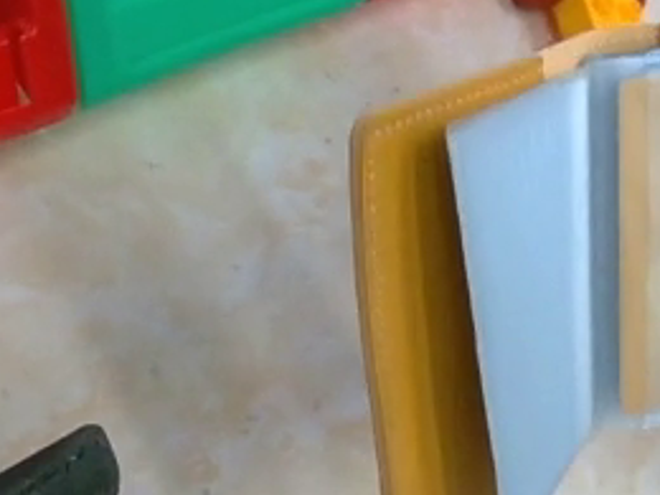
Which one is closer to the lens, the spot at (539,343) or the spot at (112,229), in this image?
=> the spot at (539,343)
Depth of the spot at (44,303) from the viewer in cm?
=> 31.5 centimetres
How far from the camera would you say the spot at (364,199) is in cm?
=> 19.4 centimetres
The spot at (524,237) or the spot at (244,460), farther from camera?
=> the spot at (244,460)
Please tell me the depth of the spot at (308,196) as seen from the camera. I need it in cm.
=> 37.5 centimetres
